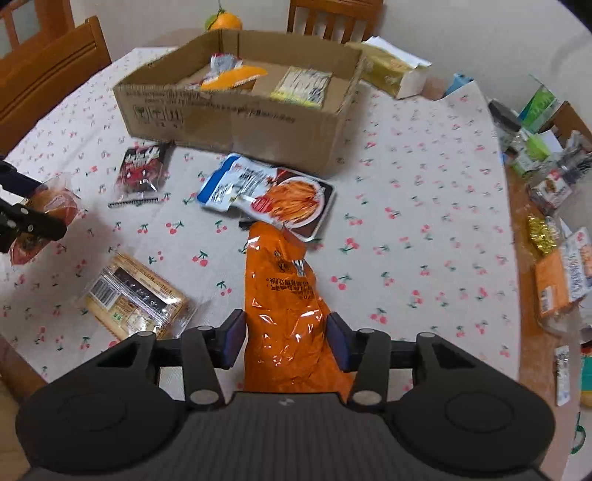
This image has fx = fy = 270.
Point column 427, row 164 farther than the orange foil packet at column 286, row 307 by? Report lengths in centimeters. Round it. Reply in plain English.
About 17 cm further away.

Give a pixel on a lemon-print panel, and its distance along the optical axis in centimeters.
I'd need a view that shows the lemon-print panel, and this one doesn't.

